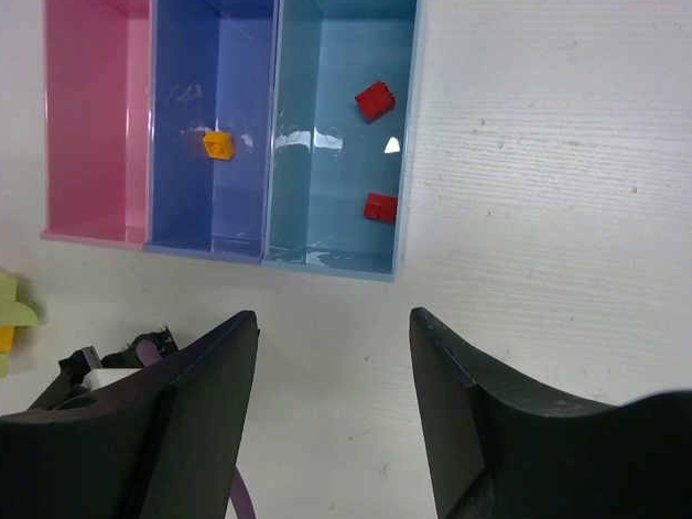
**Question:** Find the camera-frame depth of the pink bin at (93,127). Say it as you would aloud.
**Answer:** Thirty centimetres

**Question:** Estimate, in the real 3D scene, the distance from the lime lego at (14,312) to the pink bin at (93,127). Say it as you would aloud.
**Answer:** Seventeen centimetres

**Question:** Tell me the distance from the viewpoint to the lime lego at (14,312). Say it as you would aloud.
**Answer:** Thirty-four centimetres

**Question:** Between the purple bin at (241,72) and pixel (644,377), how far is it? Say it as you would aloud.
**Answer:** Thirty-four centimetres

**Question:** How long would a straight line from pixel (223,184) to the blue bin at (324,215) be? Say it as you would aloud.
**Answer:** Eight centimetres

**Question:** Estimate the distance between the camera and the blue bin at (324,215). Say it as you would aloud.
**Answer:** Thirty centimetres

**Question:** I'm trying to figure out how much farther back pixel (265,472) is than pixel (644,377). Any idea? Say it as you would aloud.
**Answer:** Six centimetres

